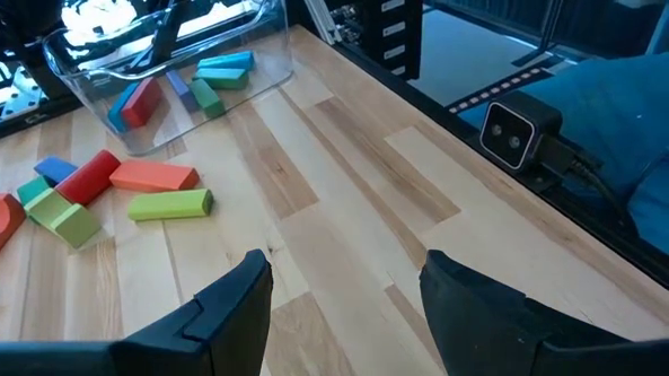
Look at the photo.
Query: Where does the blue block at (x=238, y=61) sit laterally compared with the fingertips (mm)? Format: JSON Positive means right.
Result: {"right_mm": -95}
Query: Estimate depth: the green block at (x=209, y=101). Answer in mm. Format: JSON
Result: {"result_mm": 421}
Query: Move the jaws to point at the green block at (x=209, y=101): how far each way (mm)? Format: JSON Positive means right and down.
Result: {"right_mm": -130, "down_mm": -26}
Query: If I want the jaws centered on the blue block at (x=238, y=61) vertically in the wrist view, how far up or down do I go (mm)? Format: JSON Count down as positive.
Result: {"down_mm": -69}
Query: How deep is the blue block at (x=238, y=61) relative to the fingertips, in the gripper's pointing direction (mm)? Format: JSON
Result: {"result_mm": 349}
